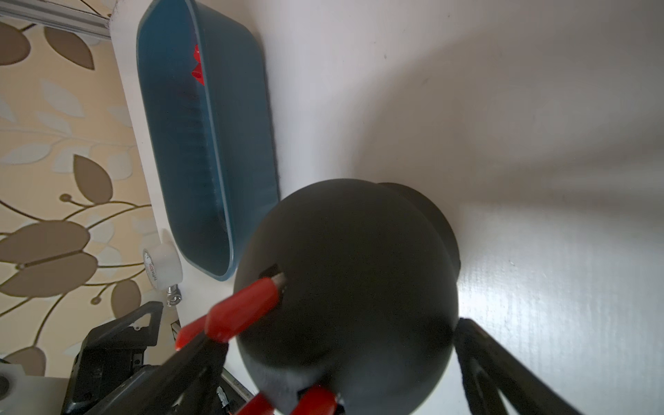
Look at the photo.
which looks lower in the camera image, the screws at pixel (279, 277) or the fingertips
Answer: the fingertips
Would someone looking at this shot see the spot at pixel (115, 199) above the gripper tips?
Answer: yes
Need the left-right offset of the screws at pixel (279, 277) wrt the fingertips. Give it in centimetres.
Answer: 2.3 left
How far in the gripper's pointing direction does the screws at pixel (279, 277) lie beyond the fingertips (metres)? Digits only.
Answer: 0.006
